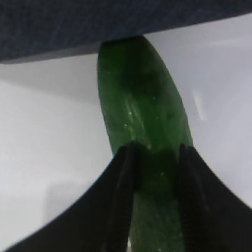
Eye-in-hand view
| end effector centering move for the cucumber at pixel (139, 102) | left by 6 mm and up by 27 mm |
